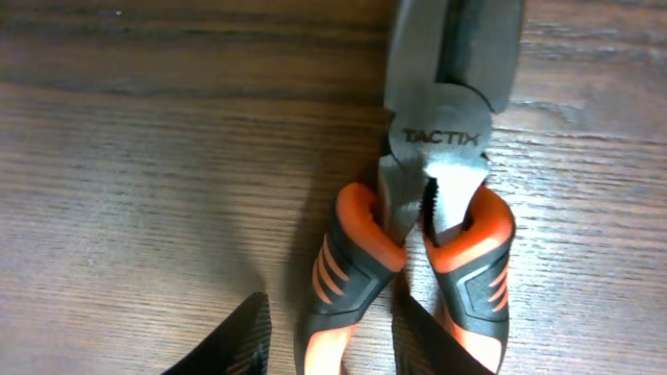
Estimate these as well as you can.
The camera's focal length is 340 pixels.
1. Compare the depth of pixel 537,313 and the orange-handled pliers at 438,135. Which is farther?
pixel 537,313
2. From where the camera stands, is pixel 258,120 or pixel 510,68 closer?
pixel 510,68
3. Tell me if pixel 585,250 is beyond 5.2 cm from the camera. (Y/N)
Y
4. How much distance separates the camera from pixel 219,248? Give it in centimetres.
around 9.0 cm
5. Can you tell how far pixel 270,188 is from the camera? Give it in centimetres.
around 7.9 cm
6. How far from the orange-handled pliers at 438,135 is pixel 258,120? Give it in centimetres.
around 3.6 cm
